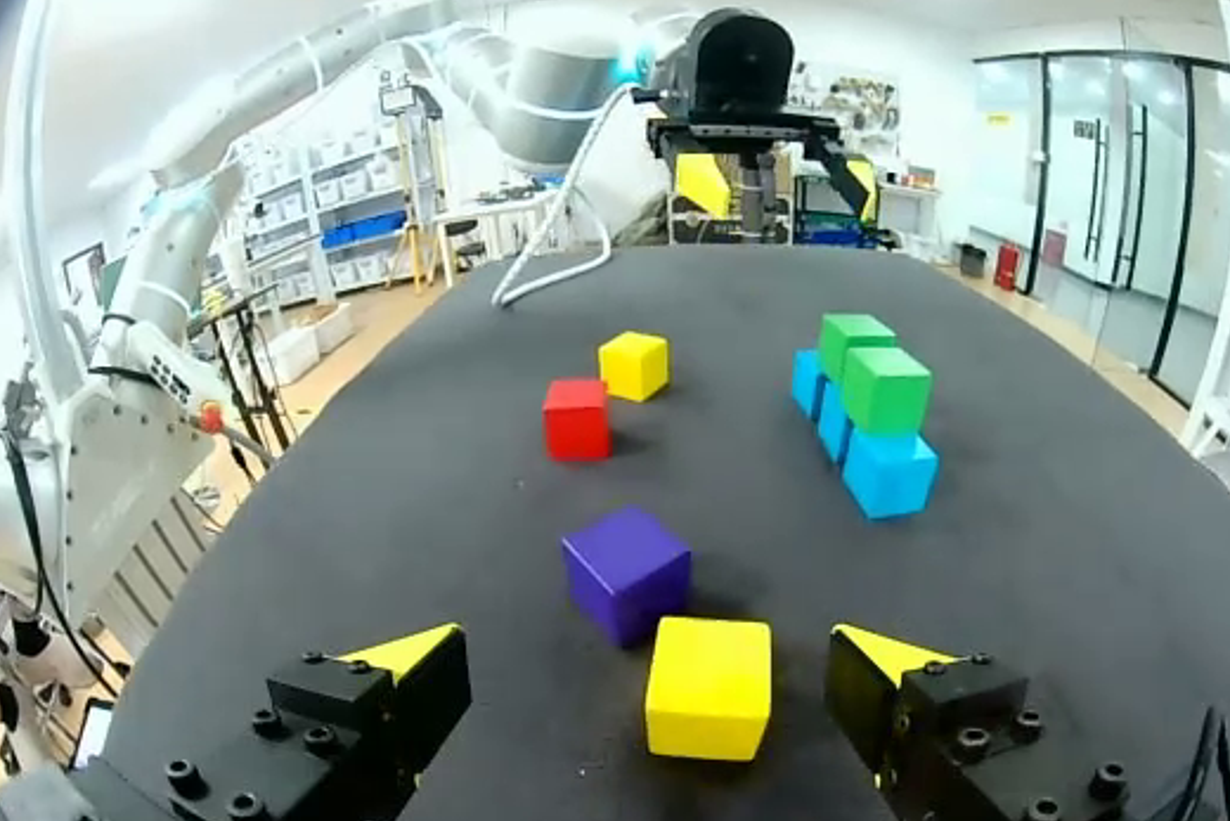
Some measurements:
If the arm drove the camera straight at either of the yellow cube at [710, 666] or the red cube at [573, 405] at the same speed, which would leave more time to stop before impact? the red cube
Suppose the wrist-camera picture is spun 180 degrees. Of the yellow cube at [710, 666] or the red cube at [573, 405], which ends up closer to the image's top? the yellow cube
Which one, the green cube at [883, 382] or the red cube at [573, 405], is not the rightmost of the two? the red cube
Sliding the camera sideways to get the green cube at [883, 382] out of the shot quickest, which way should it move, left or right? left
